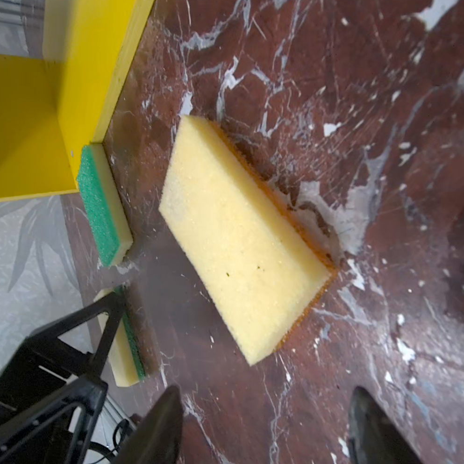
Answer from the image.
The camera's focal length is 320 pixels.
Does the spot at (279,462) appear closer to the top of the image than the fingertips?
No.
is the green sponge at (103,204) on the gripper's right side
No.
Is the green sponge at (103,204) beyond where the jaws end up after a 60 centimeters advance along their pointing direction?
No.
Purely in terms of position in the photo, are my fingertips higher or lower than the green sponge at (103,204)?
Lower.
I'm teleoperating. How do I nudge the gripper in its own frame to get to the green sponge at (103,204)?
Left by 16.6 centimeters, then down by 5.1 centimeters, then forward by 24.9 centimeters.
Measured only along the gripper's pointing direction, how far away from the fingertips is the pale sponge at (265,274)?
5.7 centimeters.
